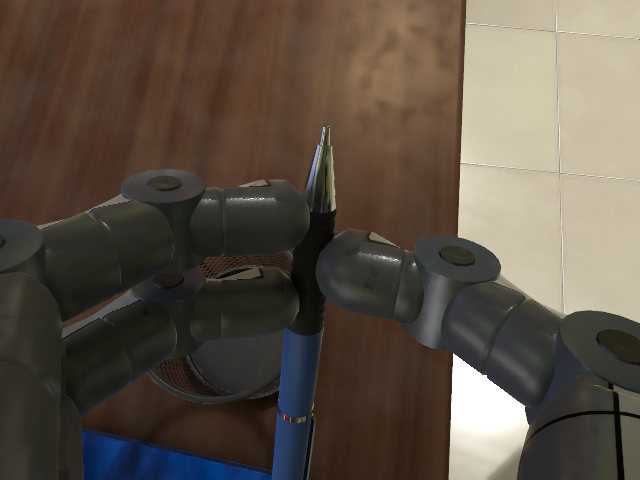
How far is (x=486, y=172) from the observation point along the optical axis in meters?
1.16

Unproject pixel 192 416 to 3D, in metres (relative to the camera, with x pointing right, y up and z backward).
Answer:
(-0.077, -0.107, -0.296)

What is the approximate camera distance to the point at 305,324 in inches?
4.74

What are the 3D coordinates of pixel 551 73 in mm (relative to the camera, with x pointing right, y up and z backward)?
(584, 420, -1232)

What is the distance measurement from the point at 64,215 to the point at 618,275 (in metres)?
1.12

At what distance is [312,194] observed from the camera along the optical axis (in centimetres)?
10.5

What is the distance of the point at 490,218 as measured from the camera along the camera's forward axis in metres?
1.12

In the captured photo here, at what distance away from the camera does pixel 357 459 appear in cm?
28.9

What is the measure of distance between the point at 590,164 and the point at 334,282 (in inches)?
49.11

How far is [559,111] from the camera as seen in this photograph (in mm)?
1201

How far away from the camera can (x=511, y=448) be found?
98.1cm

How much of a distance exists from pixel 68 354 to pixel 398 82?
325mm

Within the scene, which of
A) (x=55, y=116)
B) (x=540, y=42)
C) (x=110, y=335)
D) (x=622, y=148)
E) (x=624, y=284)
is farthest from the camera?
(x=540, y=42)

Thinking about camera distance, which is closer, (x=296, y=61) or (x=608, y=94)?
(x=296, y=61)

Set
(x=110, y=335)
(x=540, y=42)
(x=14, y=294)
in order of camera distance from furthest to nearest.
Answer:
(x=540, y=42) > (x=110, y=335) > (x=14, y=294)

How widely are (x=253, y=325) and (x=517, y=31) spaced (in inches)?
54.83

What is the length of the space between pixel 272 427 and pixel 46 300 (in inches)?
9.78

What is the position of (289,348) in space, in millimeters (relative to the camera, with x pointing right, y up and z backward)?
(-8, -28, -126)

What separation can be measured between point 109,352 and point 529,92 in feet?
4.32

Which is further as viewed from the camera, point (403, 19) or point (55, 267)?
point (403, 19)

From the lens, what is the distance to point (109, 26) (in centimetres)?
38.0

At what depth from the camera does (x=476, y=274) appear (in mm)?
98
